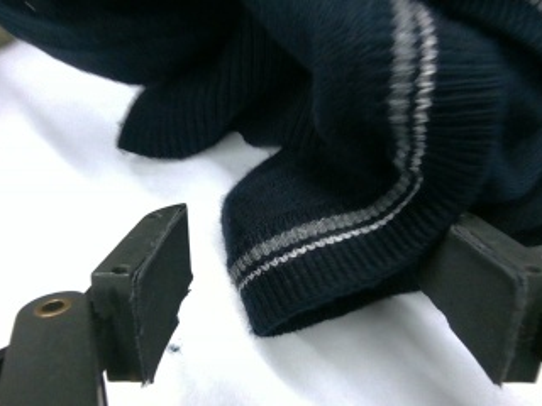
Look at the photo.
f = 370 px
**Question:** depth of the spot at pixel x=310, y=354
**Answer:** Approximately 117 millimeters.

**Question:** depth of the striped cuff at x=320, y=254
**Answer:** Approximately 105 millimeters.

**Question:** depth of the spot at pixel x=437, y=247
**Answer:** Approximately 89 millimeters.

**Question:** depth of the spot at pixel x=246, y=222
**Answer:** Approximately 121 millimeters.

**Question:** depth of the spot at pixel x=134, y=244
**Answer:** Approximately 76 millimeters.

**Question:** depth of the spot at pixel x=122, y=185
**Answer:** Approximately 168 millimeters.

